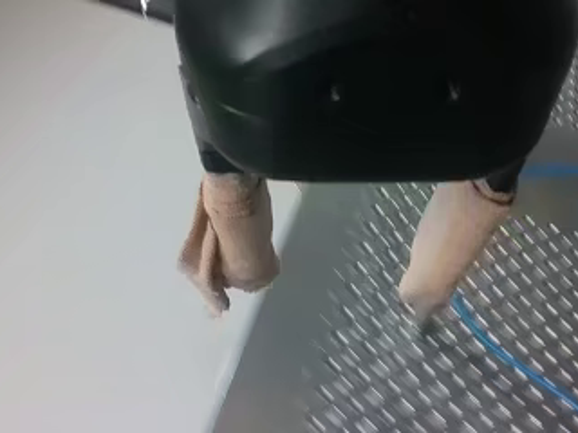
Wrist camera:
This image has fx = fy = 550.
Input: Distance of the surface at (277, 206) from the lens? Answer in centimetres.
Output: approximately 43.9 cm
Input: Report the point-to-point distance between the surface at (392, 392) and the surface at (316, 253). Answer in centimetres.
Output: approximately 11.6 cm
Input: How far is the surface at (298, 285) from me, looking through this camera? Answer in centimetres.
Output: approximately 39.5 cm
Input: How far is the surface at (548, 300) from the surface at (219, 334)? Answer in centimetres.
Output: approximately 24.4 cm
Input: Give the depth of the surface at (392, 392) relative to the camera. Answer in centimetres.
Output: approximately 35.1 cm
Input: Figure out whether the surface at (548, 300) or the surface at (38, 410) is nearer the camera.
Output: the surface at (38, 410)
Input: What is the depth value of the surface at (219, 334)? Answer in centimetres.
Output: approximately 36.8 cm
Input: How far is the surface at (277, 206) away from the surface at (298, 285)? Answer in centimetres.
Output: approximately 7.5 cm
